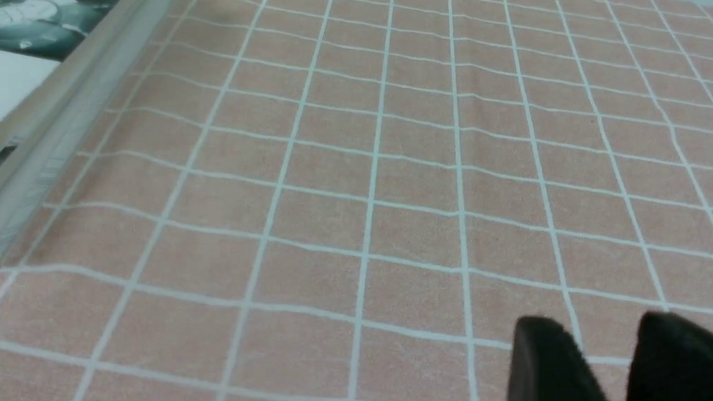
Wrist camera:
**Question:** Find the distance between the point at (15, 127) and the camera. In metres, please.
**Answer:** 0.291 m

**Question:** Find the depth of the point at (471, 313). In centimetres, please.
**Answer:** 28.8 cm

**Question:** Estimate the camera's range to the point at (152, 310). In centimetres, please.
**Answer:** 26.8 cm

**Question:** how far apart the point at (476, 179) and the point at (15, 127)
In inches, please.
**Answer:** 9.3 in

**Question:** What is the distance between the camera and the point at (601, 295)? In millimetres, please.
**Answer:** 307 mm

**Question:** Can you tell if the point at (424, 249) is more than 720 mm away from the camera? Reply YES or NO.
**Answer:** NO

